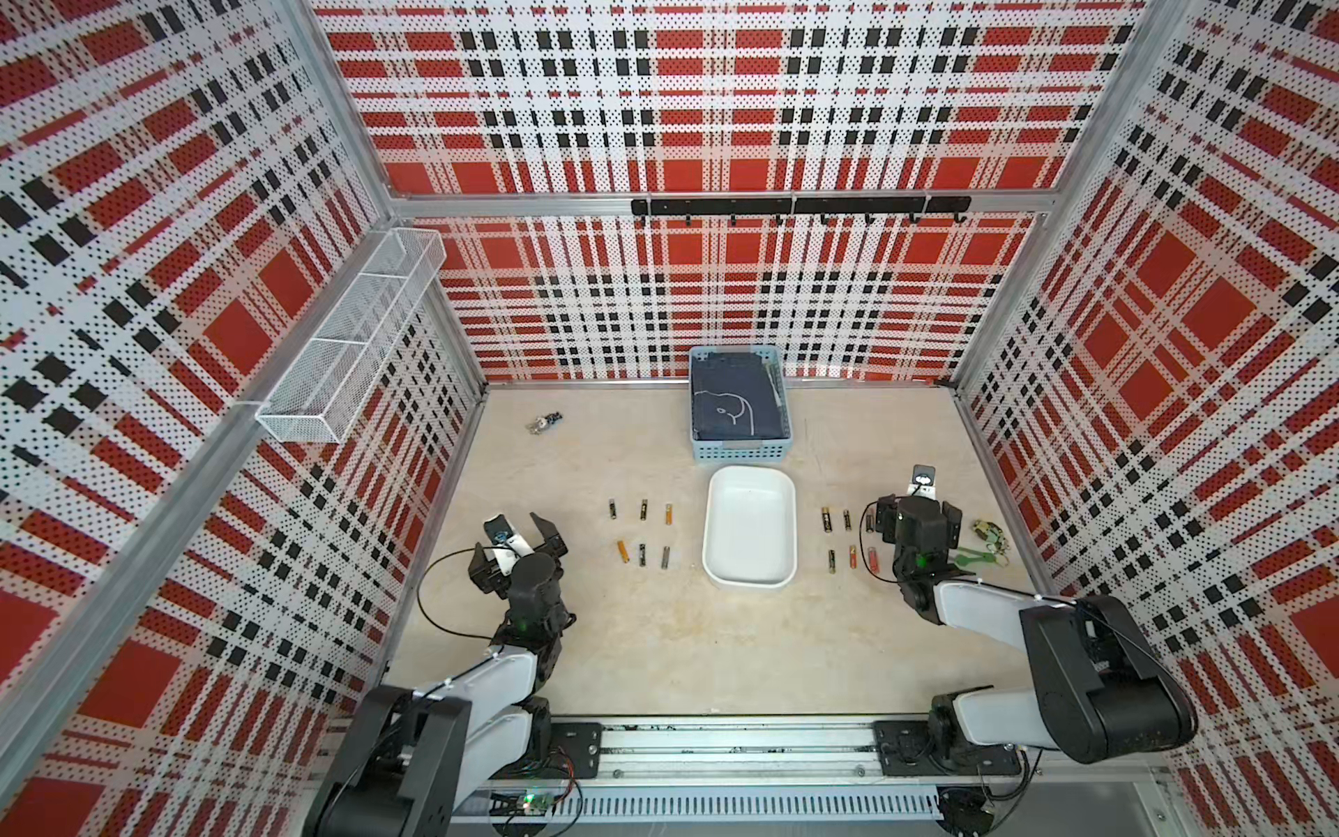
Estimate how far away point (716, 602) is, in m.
0.896
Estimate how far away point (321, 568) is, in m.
0.762
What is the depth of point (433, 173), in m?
0.885
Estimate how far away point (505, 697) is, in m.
0.572
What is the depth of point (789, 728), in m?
0.779
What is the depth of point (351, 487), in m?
0.832
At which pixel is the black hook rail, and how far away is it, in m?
(916, 204), 0.901 m
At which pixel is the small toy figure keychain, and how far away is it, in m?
(535, 427), 1.130 m
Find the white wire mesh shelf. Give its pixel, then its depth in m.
(325, 390), 0.707 m
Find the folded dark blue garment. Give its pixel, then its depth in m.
(736, 395), 1.097 m
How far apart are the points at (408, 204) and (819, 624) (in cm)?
102.3
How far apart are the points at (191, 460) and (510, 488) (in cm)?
52.1
